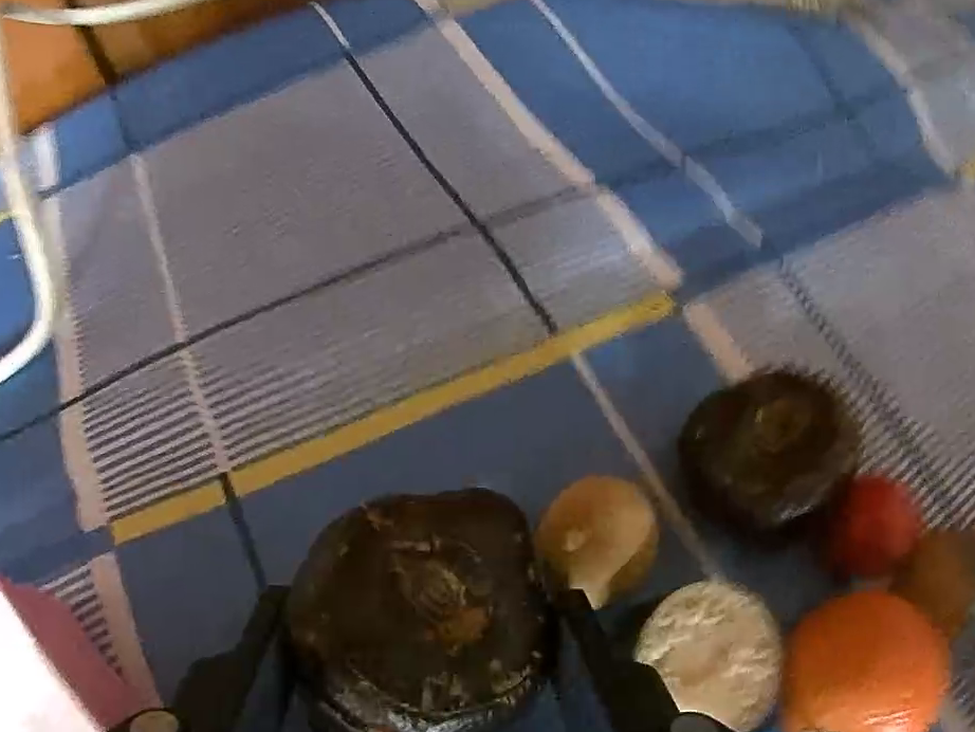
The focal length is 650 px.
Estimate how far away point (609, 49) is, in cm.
21.2
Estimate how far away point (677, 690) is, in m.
0.107
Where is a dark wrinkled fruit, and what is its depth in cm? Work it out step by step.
Location: (417, 608)
Opposite edges: (294, 651), (542, 588)
Size in pixels = √((542 - 294)² + (651 - 588)²) = 256 px
Actual size ≈ 4.5 cm
Depth = focal length · actual size / size in pixels = 650 · 4.5 / 256 = 11.4 cm
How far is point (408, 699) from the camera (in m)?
0.098
